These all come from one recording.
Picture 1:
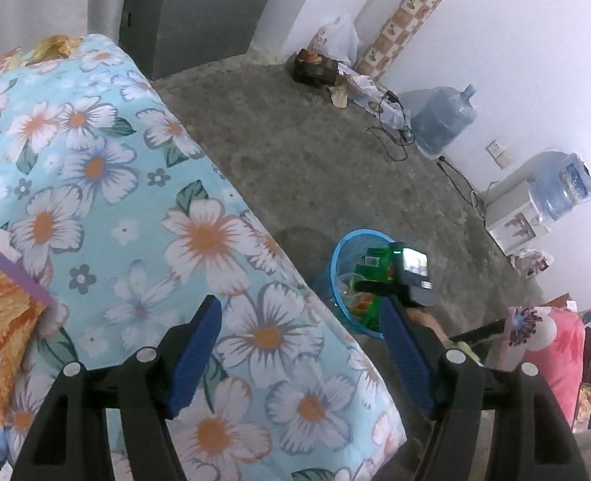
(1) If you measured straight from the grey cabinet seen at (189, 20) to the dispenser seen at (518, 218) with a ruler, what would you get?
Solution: Approximately 71.5 inches
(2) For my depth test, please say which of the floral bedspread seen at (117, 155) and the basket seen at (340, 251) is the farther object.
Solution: The basket
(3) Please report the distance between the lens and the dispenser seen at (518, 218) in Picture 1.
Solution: Approximately 46.1 inches
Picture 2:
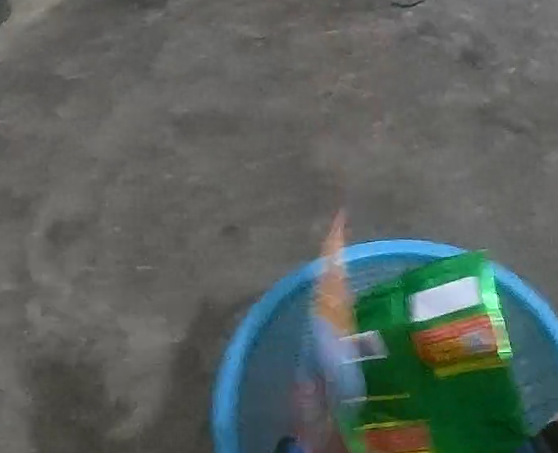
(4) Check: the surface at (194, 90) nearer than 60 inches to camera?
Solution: Yes
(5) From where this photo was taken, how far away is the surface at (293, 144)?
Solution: Approximately 27.4 inches
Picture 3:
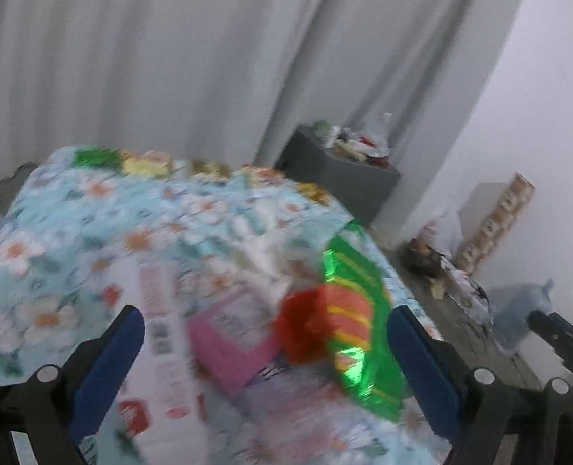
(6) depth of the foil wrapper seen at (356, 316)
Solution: Approximately 11.3 inches
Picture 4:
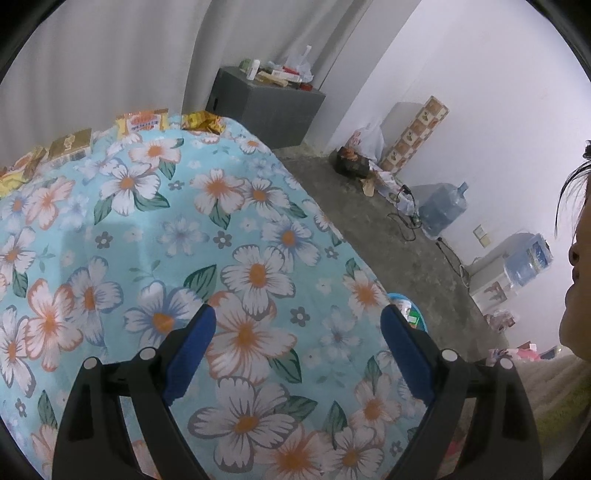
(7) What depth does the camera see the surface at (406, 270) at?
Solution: Approximately 43.8 inches
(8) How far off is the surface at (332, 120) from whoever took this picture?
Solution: Approximately 49.9 inches
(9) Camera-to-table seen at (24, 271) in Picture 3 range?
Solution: Approximately 8.8 inches
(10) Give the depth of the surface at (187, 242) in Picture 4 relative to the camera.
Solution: Approximately 7.3 inches
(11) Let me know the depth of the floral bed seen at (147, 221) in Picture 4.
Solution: Approximately 6.9 inches
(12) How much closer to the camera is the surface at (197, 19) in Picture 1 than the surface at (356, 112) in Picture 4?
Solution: 19.6 inches
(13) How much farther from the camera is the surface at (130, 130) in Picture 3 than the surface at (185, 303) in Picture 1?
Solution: 37.3 inches
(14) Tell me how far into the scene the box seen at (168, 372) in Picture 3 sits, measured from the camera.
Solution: Approximately 7.1 inches
